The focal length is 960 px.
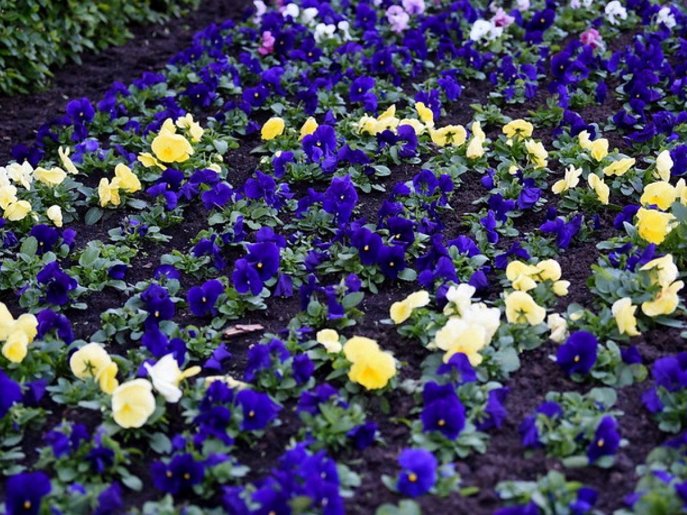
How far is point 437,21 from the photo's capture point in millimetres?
6016

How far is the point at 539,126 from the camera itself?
4.92 meters

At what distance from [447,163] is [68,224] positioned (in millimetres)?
1742

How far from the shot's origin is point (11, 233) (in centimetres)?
390

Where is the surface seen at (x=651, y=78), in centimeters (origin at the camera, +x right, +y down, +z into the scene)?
(162, -94, 508)

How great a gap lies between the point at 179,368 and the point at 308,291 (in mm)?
554

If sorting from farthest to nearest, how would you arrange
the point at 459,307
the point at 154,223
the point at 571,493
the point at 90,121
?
the point at 90,121 → the point at 154,223 → the point at 459,307 → the point at 571,493

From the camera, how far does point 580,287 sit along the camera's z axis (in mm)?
3517

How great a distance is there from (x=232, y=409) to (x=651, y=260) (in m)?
1.56

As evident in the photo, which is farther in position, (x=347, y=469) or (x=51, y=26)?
(x=51, y=26)

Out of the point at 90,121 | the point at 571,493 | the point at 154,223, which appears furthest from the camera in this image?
the point at 90,121

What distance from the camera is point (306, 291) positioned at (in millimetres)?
3377

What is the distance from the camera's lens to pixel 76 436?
2.69 metres

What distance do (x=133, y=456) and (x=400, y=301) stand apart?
3.82ft

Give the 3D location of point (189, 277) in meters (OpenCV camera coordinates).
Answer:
(-0.60, 0.08, 3.75)

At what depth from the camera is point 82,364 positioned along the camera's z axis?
299cm

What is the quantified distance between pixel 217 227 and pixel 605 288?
5.41ft

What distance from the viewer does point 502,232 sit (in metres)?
3.90

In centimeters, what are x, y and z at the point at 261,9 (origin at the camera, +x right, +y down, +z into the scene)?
(-54, -164, 636)

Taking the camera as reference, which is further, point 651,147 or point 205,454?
point 651,147

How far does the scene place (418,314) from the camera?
3.28 m

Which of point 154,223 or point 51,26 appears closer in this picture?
point 154,223

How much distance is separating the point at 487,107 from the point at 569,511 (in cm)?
292
